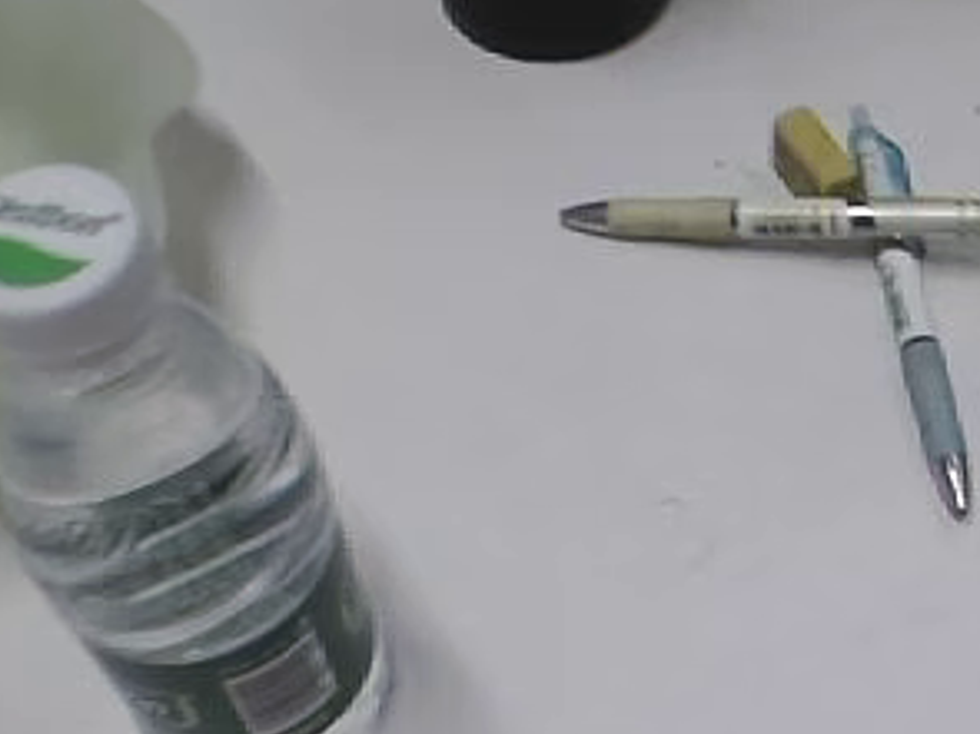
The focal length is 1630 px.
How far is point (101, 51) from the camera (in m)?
0.468
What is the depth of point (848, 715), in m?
0.402
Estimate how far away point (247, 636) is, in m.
0.325
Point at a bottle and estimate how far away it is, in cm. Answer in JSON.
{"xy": [164, 493], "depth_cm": 29.2}
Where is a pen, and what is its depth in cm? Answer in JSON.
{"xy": [725, 220], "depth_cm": 46.9}
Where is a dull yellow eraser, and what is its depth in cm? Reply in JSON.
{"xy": [815, 161], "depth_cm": 47.0}
